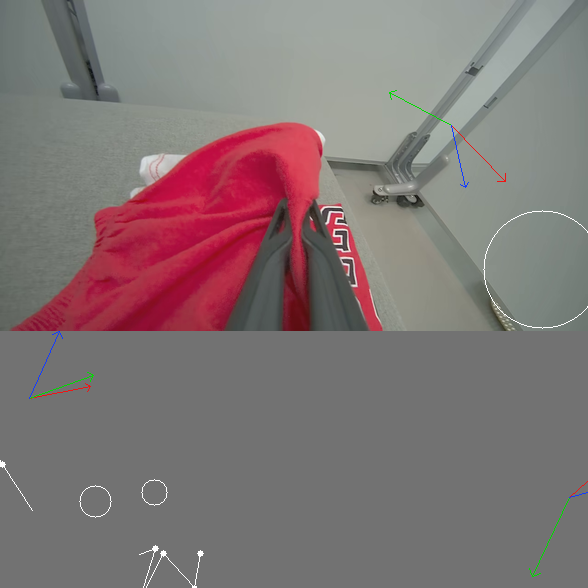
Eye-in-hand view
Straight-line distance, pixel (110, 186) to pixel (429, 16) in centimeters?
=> 66.0 cm
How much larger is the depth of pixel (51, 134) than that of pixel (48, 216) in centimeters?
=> 5.3 cm
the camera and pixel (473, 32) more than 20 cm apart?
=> yes
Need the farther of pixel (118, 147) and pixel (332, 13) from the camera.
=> pixel (332, 13)
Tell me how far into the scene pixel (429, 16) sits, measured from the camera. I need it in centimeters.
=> 48.5 cm
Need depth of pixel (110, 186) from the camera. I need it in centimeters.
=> 21.0 cm
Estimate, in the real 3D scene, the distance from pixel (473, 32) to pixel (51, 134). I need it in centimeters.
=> 81.0 cm
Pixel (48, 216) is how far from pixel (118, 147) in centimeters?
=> 9.6 cm
